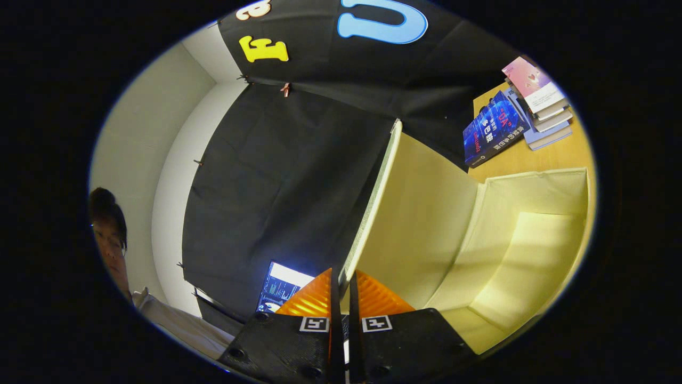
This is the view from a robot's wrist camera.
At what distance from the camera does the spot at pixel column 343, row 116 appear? 35.5 inches
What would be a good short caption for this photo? Fisheye view of a pale yellow box and books
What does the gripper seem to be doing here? It seems to be handling the lid or side of a pale yellow box.
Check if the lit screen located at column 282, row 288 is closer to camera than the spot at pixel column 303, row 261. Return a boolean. True
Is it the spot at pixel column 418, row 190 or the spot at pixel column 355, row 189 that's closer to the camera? The spot at pixel column 418, row 190
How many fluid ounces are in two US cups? Two US cups hold 16 fluid ounces.
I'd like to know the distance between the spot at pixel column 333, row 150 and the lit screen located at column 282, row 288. 33.3 inches
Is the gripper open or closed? Nearly closed
